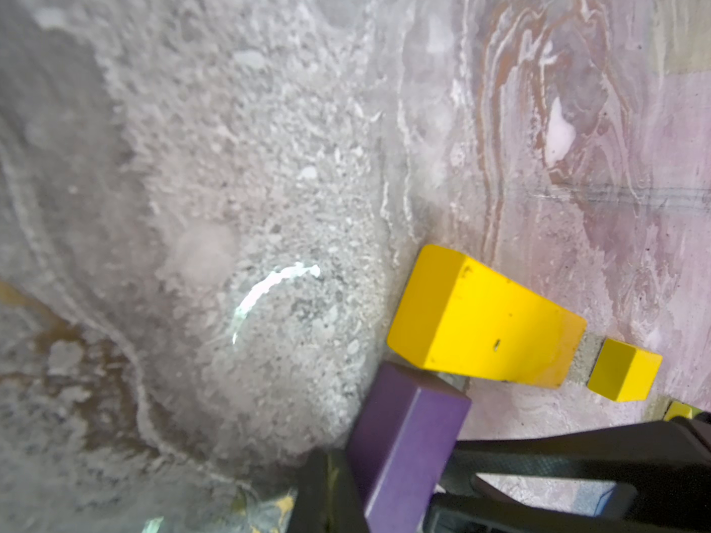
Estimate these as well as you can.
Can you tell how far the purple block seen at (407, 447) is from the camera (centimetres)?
9.2 centimetres
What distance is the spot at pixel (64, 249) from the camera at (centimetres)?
5.1 centimetres
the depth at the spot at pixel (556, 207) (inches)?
5.5 inches
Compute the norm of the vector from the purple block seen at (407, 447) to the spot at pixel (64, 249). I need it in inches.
3.4 inches
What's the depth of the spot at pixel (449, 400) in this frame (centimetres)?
9.8 centimetres
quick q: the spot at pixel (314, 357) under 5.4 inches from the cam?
Yep
